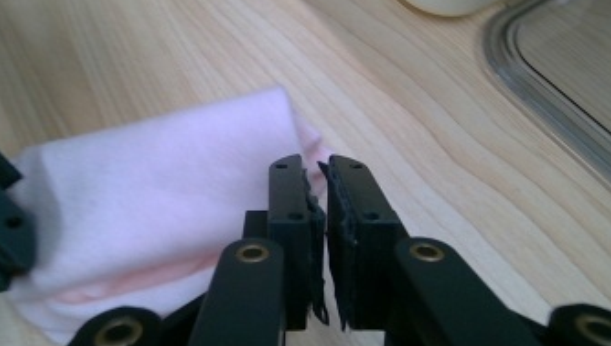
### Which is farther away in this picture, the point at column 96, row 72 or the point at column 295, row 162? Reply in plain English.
The more distant is the point at column 96, row 72.

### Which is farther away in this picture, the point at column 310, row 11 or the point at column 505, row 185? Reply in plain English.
The more distant is the point at column 310, row 11.

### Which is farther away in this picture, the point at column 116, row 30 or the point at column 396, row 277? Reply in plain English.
The more distant is the point at column 116, row 30.

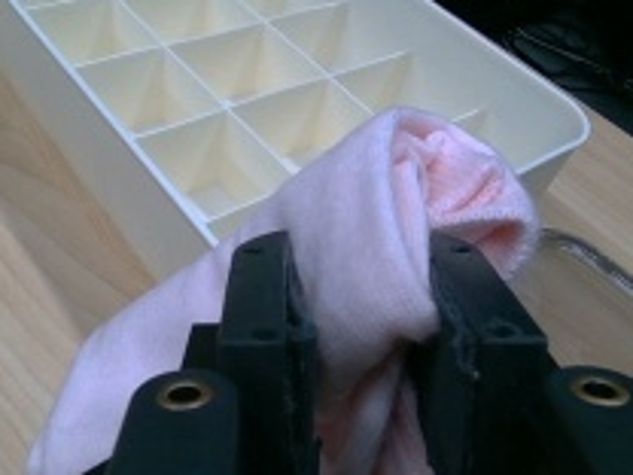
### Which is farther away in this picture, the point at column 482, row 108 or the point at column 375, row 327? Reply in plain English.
The more distant is the point at column 482, row 108.

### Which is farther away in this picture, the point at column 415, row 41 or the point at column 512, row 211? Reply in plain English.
The more distant is the point at column 415, row 41.

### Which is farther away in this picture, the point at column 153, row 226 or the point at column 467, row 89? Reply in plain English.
The more distant is the point at column 467, row 89.

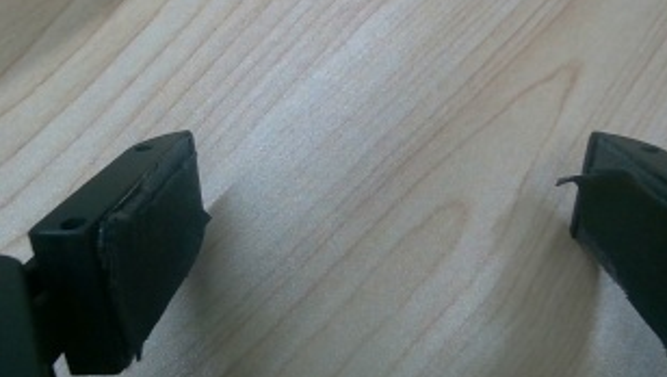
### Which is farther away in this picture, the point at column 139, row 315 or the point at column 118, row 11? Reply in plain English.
The more distant is the point at column 118, row 11.

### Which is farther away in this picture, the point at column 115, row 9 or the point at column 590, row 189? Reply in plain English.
The more distant is the point at column 115, row 9.

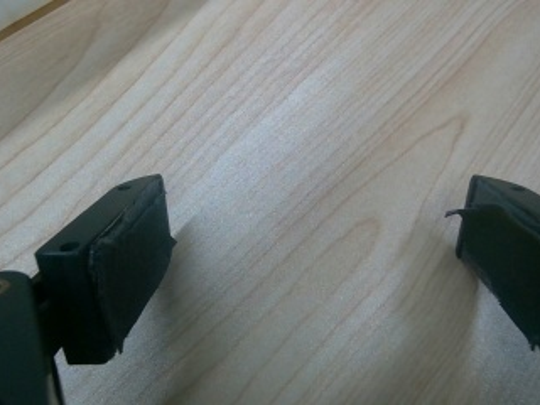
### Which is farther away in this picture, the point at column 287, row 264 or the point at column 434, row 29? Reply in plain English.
The more distant is the point at column 434, row 29.

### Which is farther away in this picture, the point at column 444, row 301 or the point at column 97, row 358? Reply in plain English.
The more distant is the point at column 444, row 301.

